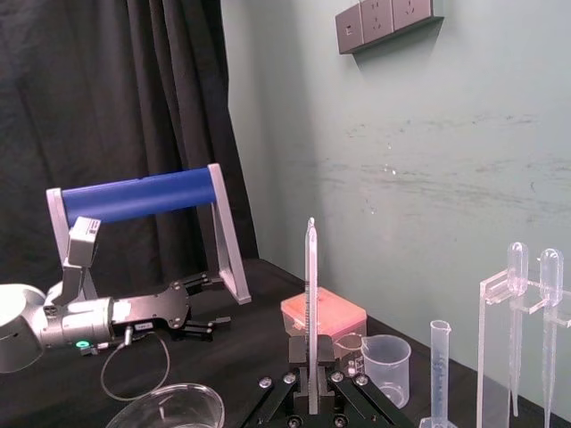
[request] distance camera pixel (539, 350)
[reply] Somewhere near 60.6 centimeters.
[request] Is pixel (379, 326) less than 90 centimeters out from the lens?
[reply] Yep
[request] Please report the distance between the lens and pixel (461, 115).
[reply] Approximately 65.5 centimeters.
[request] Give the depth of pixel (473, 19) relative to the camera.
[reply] Maybe 59.8 centimeters.
